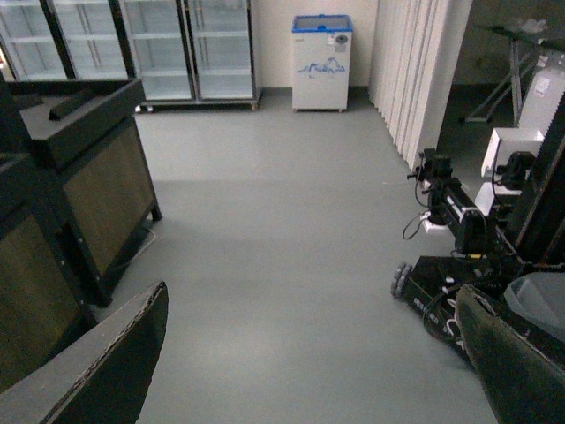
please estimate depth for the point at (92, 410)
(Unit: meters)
0.067 m

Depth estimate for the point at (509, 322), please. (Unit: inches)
3.2 in

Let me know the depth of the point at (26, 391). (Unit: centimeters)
6.1 cm

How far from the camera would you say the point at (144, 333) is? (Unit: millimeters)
84 mm

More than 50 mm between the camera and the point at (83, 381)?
yep

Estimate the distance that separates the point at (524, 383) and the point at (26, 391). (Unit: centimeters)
9.9 cm

